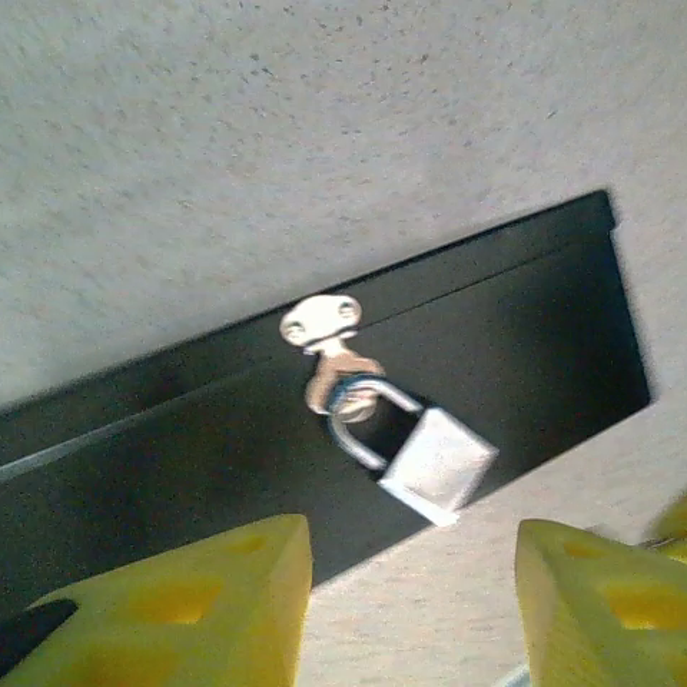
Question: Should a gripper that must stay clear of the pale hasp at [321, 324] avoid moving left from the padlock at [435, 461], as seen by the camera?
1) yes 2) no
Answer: 1

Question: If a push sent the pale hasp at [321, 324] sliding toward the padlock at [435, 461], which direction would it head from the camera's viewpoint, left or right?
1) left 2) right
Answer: 2

